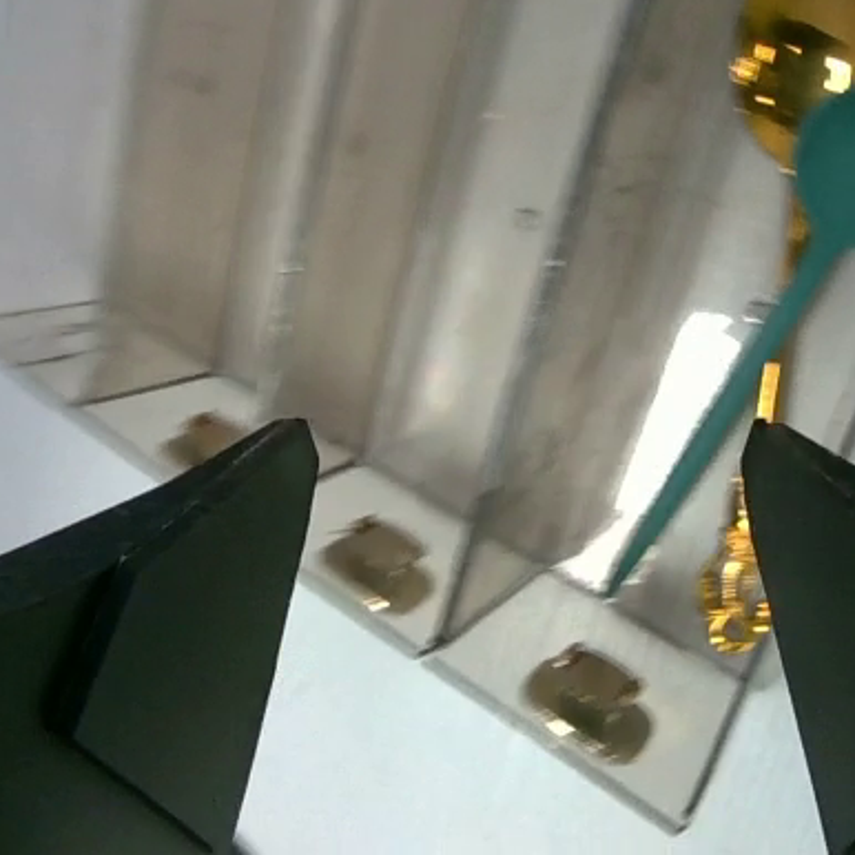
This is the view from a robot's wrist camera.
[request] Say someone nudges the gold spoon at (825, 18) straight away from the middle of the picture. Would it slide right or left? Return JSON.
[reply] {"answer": "right"}
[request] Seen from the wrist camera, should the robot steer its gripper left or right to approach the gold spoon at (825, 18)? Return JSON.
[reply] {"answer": "right"}
